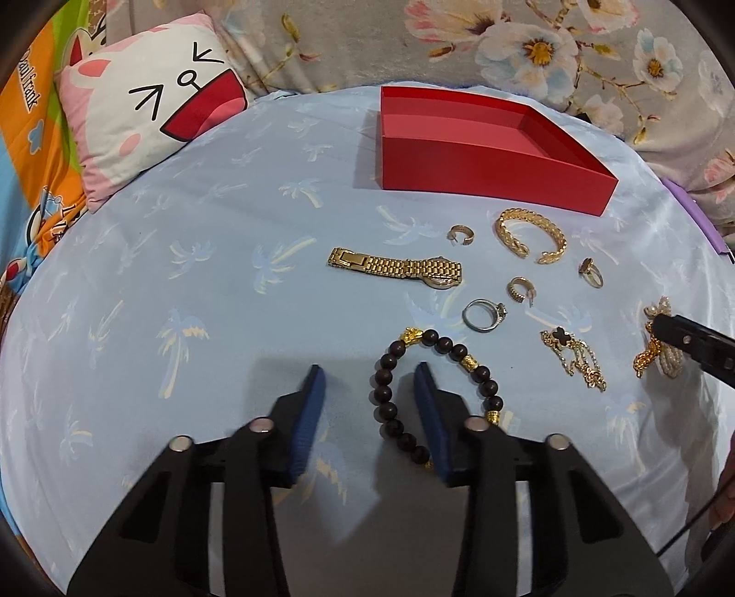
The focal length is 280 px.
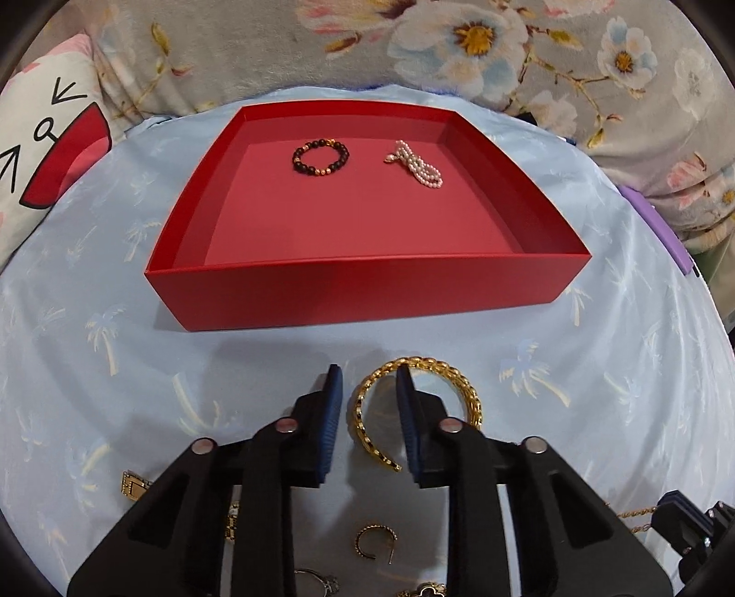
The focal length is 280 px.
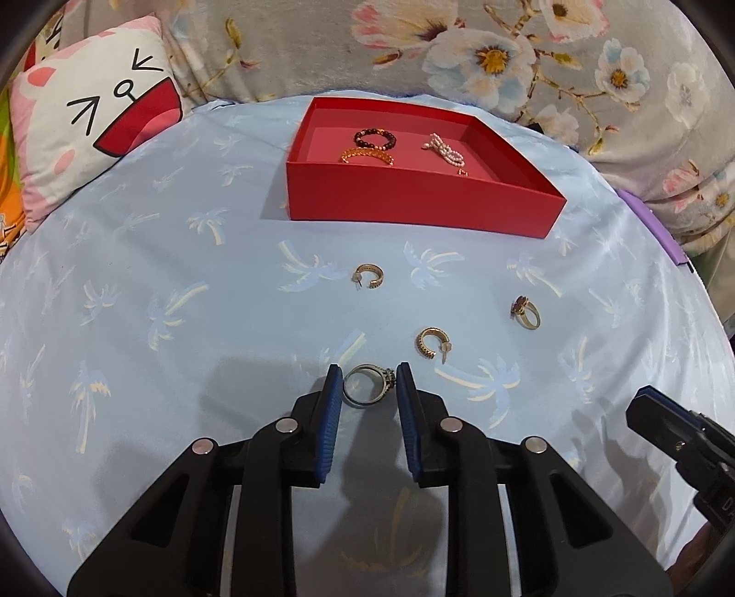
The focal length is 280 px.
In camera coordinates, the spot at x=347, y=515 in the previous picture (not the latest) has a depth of 0.091m.
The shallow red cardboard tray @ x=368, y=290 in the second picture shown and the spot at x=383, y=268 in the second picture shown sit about 0.015m from each other.
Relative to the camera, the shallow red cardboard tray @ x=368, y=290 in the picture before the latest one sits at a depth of 0.126m.
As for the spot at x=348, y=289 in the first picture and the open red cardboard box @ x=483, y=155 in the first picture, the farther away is the open red cardboard box @ x=483, y=155 in the first picture.
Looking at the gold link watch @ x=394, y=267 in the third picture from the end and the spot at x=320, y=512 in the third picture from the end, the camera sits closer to the spot at x=320, y=512 in the third picture from the end.
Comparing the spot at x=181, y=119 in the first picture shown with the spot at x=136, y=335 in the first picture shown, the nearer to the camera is the spot at x=136, y=335 in the first picture shown.
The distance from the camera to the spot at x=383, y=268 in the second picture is 0.115m.
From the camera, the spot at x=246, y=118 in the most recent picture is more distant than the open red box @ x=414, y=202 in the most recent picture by 0.135m.
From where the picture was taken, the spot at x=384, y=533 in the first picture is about 0.083m away.
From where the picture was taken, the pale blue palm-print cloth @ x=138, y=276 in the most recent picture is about 0.153m away.
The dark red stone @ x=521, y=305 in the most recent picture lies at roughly 0.170m from the camera.
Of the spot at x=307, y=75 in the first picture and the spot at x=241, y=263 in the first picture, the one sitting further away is the spot at x=307, y=75 in the first picture.
